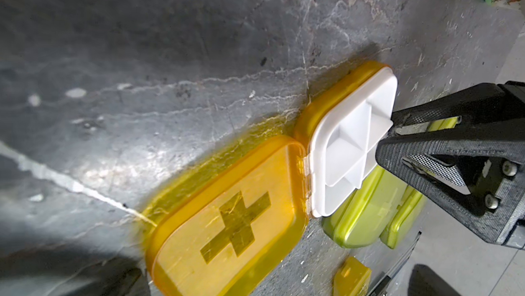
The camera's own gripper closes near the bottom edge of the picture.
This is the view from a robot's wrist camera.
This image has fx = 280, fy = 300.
Give me the range from the camera to the lid near x=227, y=236. In inches, please. approximately 4.5 inches
The lid near x=227, y=236, relative to the gripper: left side or right side? left
